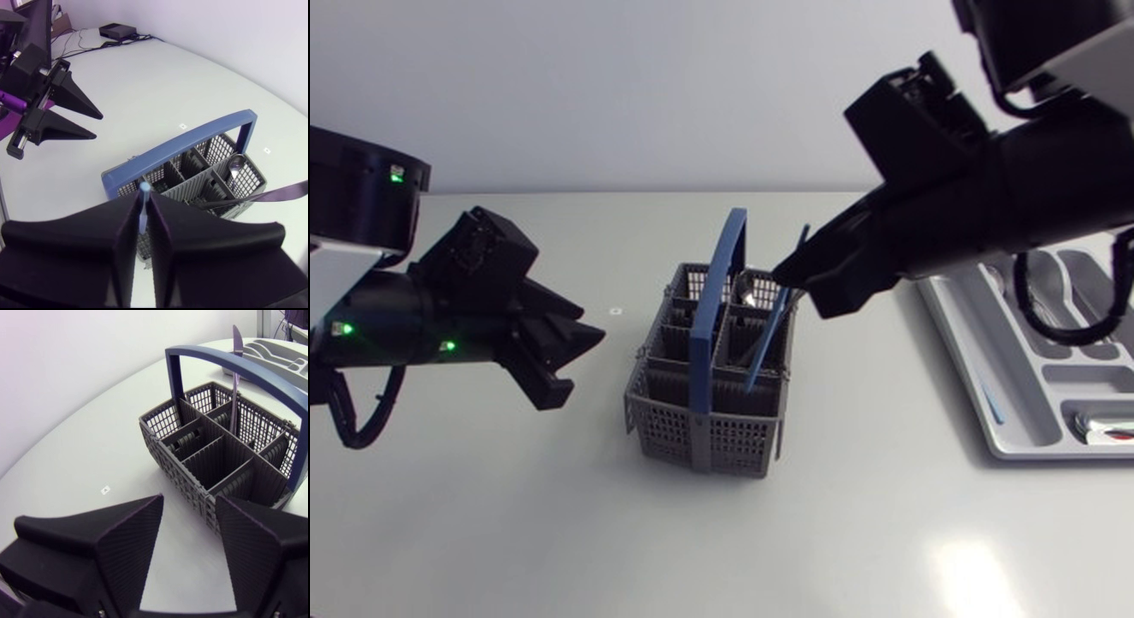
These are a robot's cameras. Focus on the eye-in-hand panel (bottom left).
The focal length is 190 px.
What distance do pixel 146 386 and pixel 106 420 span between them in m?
0.18

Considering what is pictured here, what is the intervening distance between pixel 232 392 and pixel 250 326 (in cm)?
116.4

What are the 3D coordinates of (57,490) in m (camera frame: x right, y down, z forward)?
(-0.228, 0.065, 0.413)

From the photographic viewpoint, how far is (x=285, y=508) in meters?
0.25

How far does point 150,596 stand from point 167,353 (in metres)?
0.34

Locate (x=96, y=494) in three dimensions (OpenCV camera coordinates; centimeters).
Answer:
(-11.7, 6.1, 37.6)

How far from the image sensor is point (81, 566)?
42 mm

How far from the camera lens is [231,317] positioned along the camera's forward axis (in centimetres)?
80.9

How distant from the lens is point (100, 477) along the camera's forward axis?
1.316ft

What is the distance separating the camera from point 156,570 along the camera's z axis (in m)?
0.26

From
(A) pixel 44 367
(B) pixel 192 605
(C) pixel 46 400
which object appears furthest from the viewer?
(C) pixel 46 400

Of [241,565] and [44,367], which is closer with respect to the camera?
[241,565]

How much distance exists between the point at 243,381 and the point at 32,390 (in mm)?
652

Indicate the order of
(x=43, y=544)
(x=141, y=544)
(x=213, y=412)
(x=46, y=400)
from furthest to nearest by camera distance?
(x=46, y=400), (x=213, y=412), (x=141, y=544), (x=43, y=544)

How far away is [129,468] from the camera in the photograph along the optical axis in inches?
15.45

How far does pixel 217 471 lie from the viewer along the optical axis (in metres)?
0.27

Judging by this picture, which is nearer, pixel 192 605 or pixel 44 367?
pixel 192 605

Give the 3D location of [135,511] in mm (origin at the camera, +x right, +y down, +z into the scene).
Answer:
(-8, 18, 74)

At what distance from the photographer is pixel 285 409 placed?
373 mm

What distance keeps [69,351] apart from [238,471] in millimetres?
603

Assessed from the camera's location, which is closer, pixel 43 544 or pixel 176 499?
pixel 43 544

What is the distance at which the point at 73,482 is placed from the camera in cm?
41.5

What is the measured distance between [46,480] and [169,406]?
0.36m
